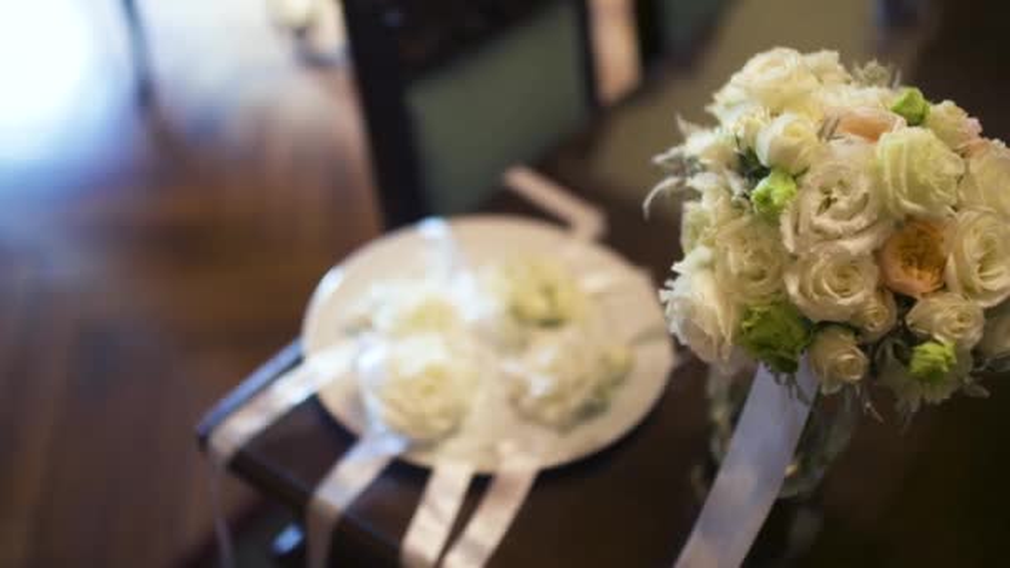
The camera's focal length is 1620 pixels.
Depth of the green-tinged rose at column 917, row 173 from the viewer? 0.93 meters
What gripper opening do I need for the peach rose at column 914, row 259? 0.04 meters
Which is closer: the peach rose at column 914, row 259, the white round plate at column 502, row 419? The peach rose
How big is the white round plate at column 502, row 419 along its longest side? 0.30 meters
